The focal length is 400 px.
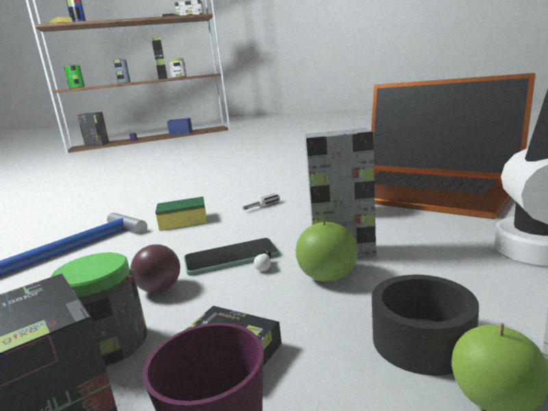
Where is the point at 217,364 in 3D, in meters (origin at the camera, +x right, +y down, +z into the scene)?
(-0.042, 0.118, 0.300)

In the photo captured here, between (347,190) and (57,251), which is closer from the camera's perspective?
(347,190)

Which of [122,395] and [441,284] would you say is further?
[441,284]

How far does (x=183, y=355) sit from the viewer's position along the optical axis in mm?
290

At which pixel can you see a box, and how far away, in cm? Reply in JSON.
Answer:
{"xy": [344, 183], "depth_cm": 54.8}

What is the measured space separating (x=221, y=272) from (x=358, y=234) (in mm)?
205

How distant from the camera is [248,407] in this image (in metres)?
0.244

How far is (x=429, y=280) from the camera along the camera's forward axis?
16.26 inches

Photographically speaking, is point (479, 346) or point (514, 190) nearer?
point (479, 346)

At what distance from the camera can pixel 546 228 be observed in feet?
1.664

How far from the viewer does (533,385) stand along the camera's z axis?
0.914ft

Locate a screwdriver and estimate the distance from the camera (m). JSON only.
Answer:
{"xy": [264, 201], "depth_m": 0.845}

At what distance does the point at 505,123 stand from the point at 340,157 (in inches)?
19.64

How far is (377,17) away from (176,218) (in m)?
2.112

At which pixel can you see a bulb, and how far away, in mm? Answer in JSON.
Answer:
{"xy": [263, 261], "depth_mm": 561}

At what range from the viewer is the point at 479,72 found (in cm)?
222.8

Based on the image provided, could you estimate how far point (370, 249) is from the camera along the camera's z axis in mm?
578

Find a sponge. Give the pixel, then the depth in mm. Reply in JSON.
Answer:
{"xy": [181, 214], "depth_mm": 776}

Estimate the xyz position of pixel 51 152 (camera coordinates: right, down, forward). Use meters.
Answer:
(-1.171, -0.280, 2.113)

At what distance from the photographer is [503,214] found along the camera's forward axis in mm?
681

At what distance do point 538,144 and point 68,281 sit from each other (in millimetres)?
554
